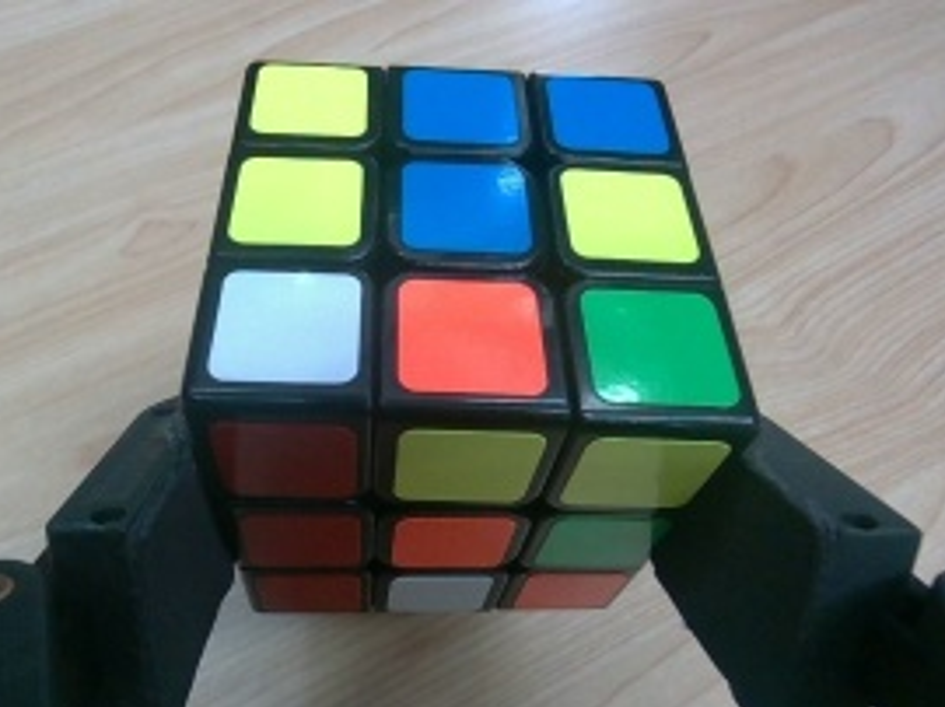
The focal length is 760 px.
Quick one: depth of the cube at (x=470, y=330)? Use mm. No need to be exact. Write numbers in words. Eighty millimetres
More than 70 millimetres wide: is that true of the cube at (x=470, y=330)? No
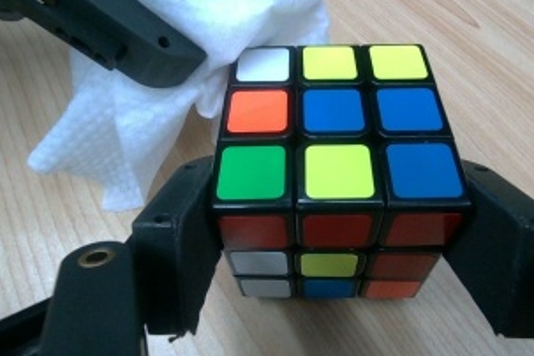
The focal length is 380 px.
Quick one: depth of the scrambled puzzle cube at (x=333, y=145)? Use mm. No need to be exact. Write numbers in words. Seventy-seven millimetres
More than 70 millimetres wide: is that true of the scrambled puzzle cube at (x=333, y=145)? No
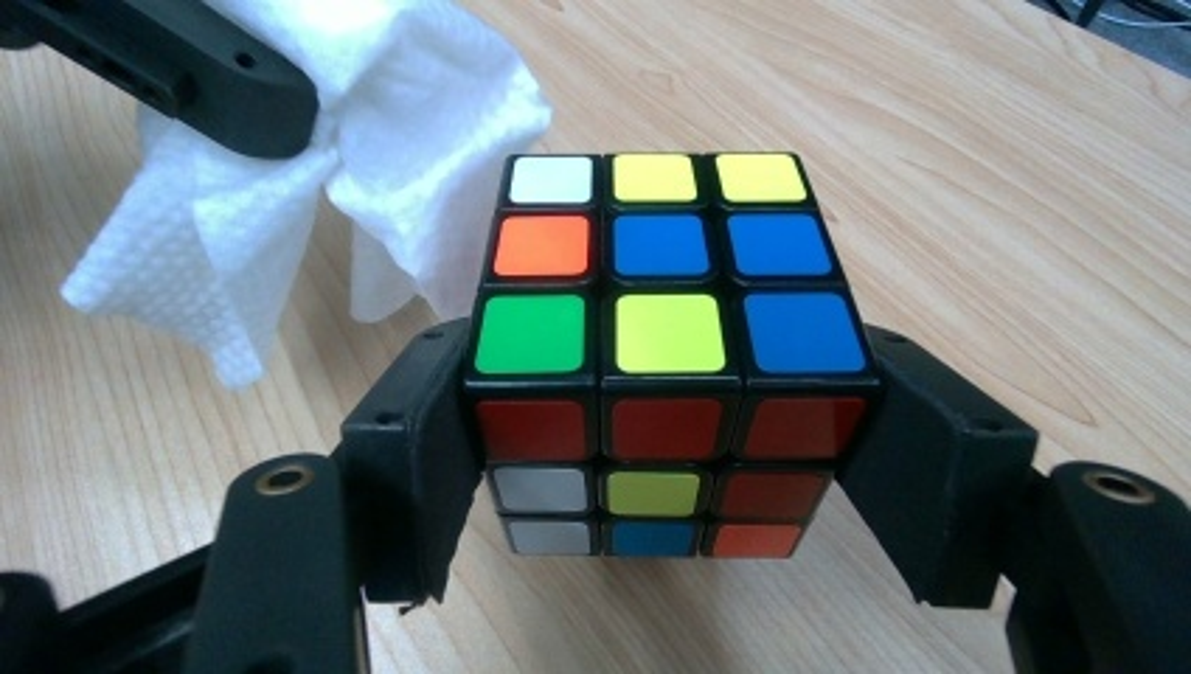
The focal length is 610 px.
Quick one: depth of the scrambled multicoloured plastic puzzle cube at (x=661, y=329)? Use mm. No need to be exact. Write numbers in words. Seventy-four millimetres
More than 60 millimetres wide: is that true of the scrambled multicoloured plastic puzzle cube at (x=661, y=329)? No
